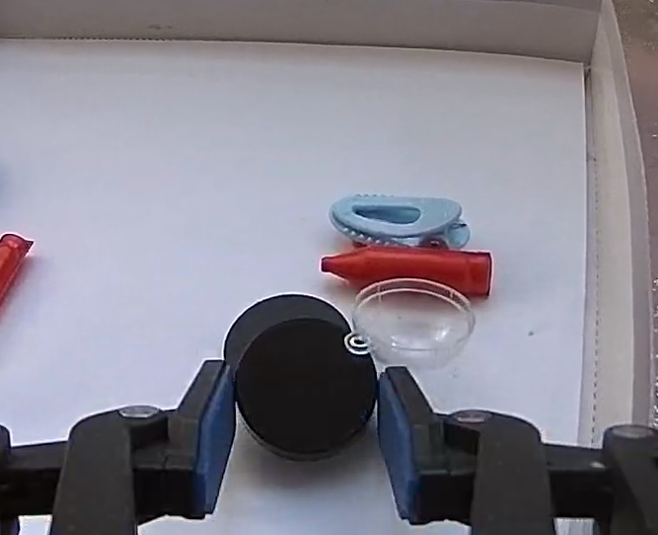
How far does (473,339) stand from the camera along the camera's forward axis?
191 millimetres

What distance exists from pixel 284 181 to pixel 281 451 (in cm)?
9.9

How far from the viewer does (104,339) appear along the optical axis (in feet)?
0.660

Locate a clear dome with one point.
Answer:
(415, 335)

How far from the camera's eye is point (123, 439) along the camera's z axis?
0.089 metres

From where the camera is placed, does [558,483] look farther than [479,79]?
No

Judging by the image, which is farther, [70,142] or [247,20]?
[247,20]

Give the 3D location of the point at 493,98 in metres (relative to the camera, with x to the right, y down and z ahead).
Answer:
(0.058, -0.059, 0.250)

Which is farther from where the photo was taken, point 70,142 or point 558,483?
point 70,142

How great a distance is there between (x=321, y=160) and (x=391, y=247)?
0.053 m

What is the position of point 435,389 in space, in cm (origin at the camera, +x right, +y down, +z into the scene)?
(2.7, 3.1, 18.2)

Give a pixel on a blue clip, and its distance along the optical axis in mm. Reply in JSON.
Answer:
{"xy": [398, 221], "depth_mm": 207}

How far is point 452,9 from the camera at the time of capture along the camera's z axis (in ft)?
0.845

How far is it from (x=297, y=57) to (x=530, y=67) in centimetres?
8.9

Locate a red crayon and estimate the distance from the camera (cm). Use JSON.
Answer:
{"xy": [410, 271], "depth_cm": 19.7}

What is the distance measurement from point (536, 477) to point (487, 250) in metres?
0.133

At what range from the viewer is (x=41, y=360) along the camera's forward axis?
7.77 inches

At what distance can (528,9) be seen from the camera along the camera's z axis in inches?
9.87

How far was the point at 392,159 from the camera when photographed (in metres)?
0.236

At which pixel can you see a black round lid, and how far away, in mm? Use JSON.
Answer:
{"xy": [305, 390], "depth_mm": 147}

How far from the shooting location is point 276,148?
24.4cm
